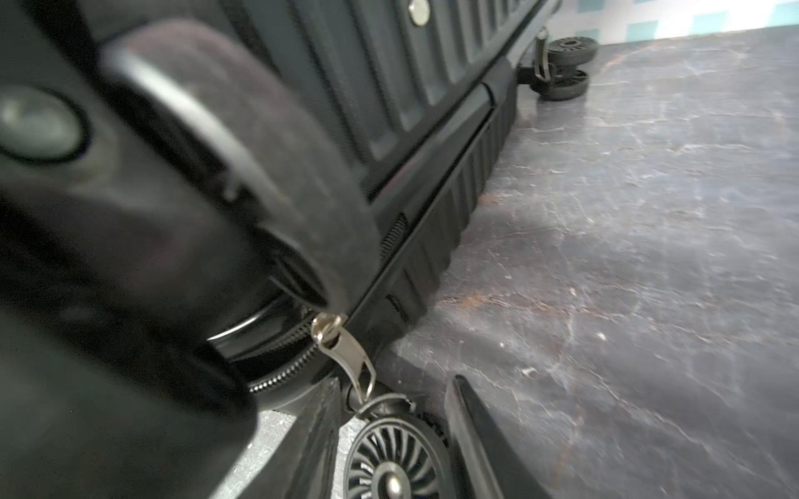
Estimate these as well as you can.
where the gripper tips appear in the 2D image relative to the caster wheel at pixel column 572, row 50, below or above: below
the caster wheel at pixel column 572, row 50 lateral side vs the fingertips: right
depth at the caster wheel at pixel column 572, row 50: 29.4cm
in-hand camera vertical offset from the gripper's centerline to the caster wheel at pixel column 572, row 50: up 12.5cm
